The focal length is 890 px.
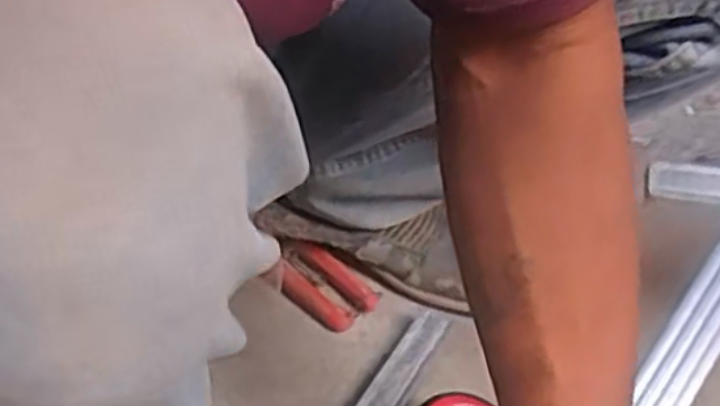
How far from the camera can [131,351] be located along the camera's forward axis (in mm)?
201

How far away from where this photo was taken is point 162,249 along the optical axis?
192mm

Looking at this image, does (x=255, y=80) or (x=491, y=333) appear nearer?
(x=255, y=80)

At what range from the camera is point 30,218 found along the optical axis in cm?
17.4

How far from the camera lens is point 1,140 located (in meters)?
0.17

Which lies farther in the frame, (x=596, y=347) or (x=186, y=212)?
(x=596, y=347)

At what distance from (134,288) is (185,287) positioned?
1.5cm

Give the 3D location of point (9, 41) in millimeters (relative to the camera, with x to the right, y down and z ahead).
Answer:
(-70, -32, 172)

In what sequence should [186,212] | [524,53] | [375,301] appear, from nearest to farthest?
[186,212], [524,53], [375,301]

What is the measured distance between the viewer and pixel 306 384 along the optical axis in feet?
2.02

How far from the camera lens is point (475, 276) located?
1.281 ft

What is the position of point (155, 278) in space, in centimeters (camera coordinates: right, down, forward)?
(-4.6, 1.7, 19.2)

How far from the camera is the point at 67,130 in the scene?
0.576 feet

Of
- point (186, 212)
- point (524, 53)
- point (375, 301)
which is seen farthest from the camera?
point (375, 301)

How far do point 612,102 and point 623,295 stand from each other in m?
0.08

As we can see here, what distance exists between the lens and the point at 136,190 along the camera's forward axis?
18.5 centimetres

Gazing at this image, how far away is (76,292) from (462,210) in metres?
0.23

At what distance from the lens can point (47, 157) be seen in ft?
0.57

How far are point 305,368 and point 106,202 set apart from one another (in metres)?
0.46

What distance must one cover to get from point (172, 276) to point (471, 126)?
212mm

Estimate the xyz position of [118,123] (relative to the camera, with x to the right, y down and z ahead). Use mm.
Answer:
(-50, -16, 180)
